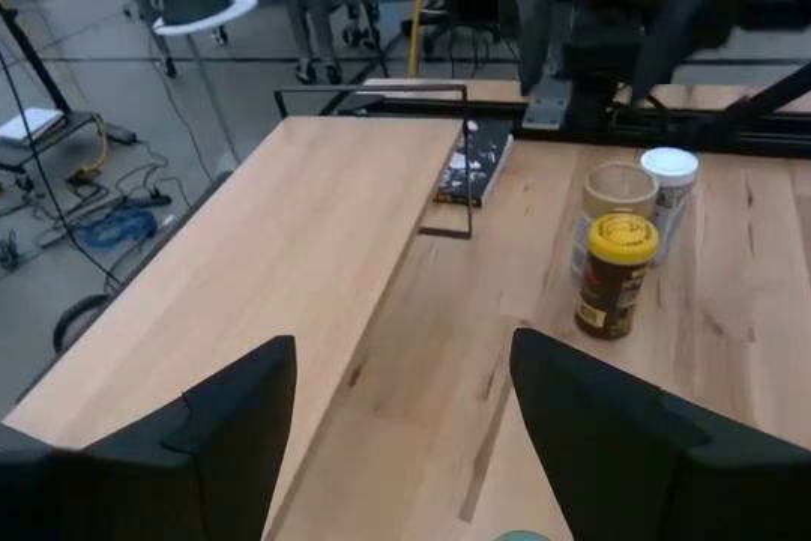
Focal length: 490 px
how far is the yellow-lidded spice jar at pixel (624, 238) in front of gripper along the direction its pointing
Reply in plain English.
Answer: 0.258 m.
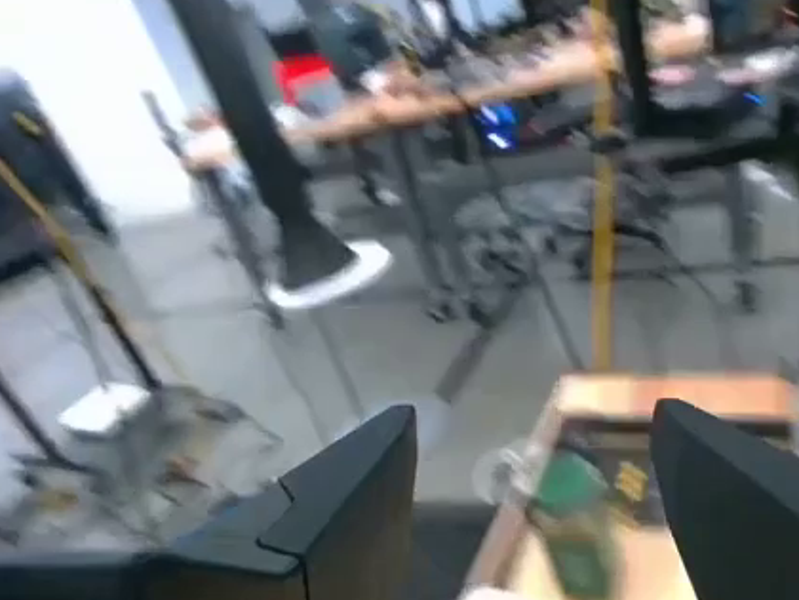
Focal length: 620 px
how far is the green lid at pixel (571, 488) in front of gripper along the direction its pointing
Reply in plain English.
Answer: 0.242 m.
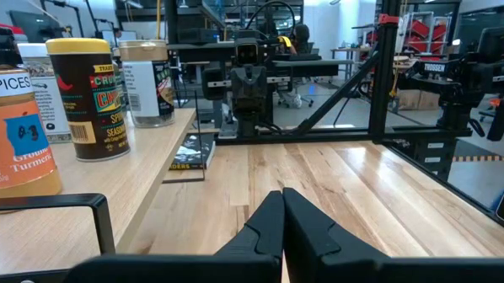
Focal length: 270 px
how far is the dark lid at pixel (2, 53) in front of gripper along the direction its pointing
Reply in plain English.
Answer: 0.076 m.
